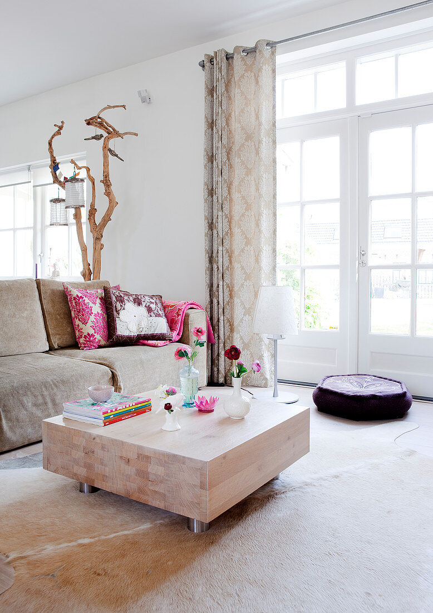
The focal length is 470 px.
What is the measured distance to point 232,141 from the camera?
3699 mm

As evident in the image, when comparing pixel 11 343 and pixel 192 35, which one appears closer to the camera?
pixel 11 343

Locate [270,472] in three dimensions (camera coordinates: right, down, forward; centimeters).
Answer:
(20, 61, 172)

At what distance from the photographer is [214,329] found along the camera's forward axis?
147 inches

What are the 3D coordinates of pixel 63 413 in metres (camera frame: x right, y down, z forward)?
(-0.61, 0.43, 1.87)

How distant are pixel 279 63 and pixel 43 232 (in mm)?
3087

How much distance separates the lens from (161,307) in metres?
3.38

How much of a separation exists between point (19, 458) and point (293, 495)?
127 cm

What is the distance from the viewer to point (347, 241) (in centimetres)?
352

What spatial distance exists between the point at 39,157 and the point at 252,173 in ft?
8.76

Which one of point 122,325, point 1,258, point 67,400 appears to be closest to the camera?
point 67,400

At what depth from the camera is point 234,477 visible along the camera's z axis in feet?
4.96

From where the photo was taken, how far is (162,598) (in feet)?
4.00

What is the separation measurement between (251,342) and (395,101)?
2.00 metres

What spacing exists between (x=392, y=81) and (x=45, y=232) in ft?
12.4

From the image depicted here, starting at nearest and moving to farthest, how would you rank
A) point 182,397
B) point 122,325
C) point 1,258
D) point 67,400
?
point 182,397 → point 67,400 → point 122,325 → point 1,258

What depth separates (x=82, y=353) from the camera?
2.93 meters

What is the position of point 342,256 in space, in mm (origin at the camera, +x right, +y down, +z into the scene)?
(945, -373, 3531)

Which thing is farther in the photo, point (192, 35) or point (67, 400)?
point (192, 35)

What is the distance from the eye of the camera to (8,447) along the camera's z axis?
87.4 inches

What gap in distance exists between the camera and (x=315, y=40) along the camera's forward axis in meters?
3.43

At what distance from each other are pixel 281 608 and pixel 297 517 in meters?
0.46

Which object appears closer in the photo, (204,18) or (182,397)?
(182,397)
